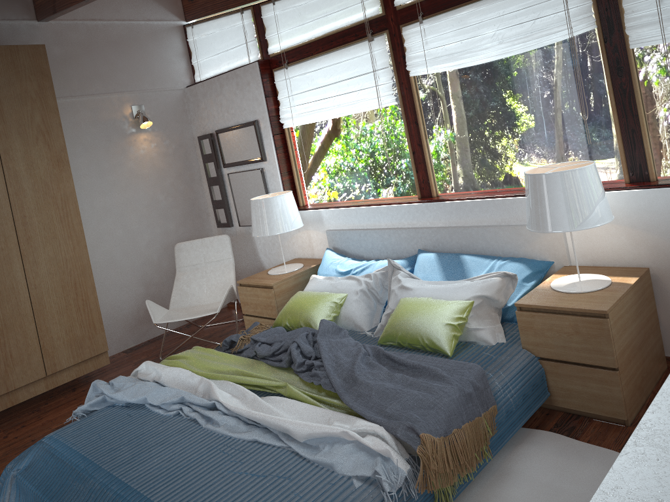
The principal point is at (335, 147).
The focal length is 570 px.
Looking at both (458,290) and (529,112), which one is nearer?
(458,290)

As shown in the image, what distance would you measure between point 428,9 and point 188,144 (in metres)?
2.89

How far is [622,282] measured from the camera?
271 centimetres

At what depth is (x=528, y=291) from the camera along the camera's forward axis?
3054mm

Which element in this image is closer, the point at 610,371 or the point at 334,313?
the point at 610,371

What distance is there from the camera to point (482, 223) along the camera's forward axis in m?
3.50

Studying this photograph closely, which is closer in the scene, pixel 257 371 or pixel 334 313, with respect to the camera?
pixel 257 371

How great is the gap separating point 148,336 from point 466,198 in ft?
10.4

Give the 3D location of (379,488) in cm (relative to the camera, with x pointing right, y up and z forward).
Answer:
(15, -114, 191)

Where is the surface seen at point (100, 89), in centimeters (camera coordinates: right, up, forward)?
(-206, 51, 500)

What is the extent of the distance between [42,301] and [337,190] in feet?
7.35

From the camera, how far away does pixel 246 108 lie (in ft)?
16.2

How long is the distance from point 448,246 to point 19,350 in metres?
2.92

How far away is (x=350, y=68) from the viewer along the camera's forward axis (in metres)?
4.21

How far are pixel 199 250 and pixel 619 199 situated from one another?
3.37 metres

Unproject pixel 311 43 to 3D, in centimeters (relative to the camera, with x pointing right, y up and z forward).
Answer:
(-19, 82, 447)

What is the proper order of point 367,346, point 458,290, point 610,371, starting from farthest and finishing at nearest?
point 458,290 → point 367,346 → point 610,371

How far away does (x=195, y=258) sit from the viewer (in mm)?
4929

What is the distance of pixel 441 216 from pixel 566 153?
0.89 m

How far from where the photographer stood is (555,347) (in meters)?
2.60

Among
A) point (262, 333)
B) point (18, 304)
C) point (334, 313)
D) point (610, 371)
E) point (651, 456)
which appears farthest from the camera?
point (18, 304)

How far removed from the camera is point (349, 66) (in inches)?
166

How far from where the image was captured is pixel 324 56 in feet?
14.3
